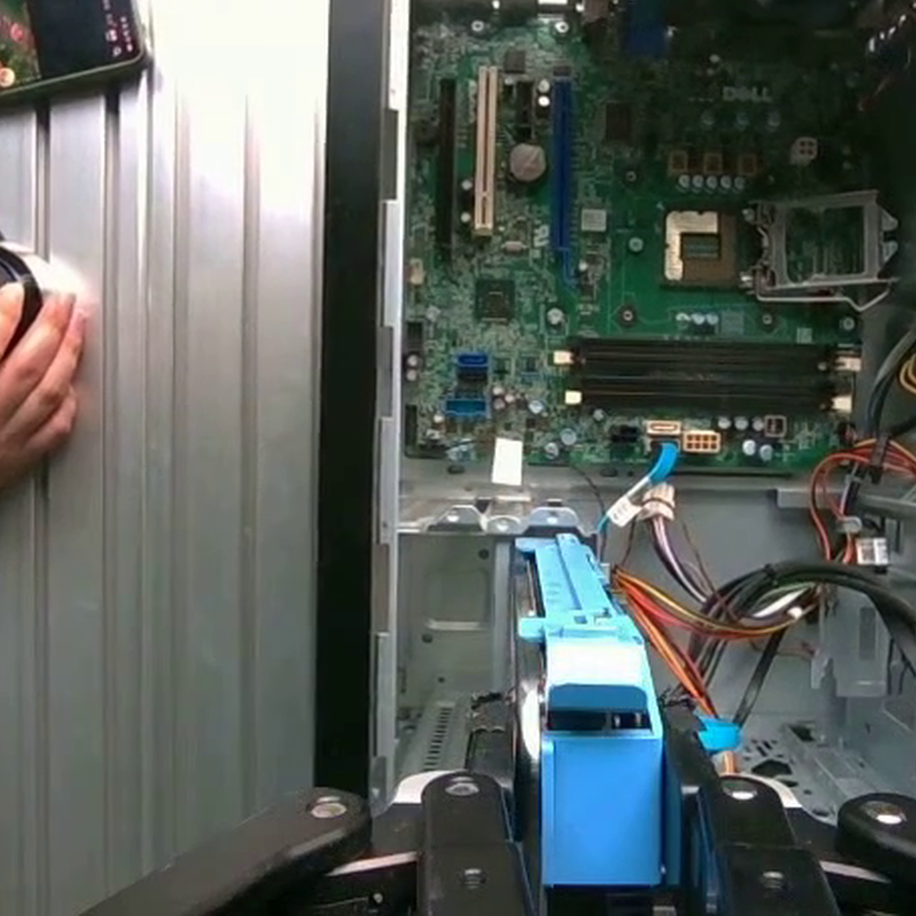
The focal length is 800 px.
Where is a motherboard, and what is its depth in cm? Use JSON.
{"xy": [645, 236], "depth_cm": 42.8}
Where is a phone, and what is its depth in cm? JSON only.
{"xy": [13, 25], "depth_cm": 43.6}
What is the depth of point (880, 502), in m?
0.385
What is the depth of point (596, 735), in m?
0.136
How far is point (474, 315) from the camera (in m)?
0.428
